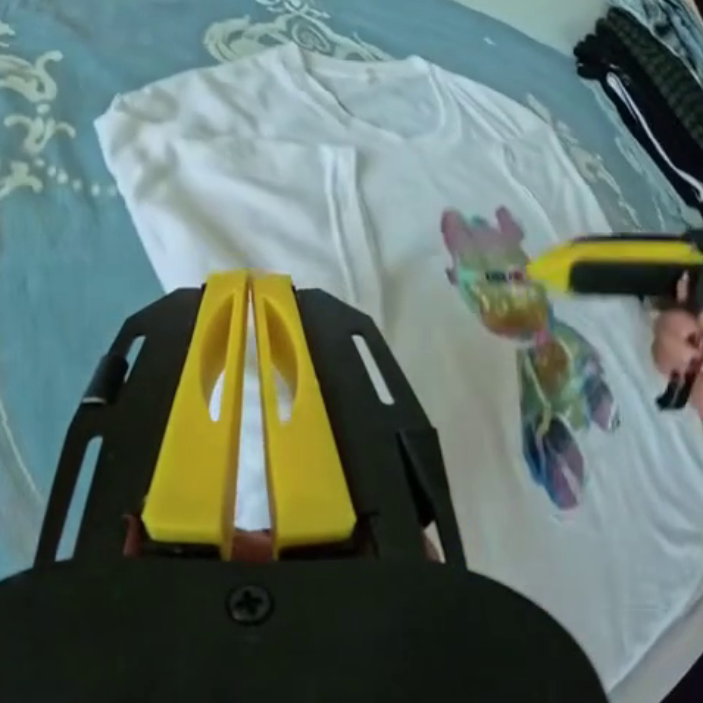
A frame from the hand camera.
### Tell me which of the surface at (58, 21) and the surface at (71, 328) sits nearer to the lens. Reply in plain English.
Going with the surface at (71, 328).

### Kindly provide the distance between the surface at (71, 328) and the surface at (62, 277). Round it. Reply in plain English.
Just about 4cm.

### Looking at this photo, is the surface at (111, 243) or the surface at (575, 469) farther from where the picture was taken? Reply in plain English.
the surface at (575, 469)

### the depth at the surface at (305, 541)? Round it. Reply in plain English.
Roughly 7cm from the viewpoint.

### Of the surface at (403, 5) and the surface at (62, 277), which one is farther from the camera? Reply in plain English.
The farther one is the surface at (403, 5).

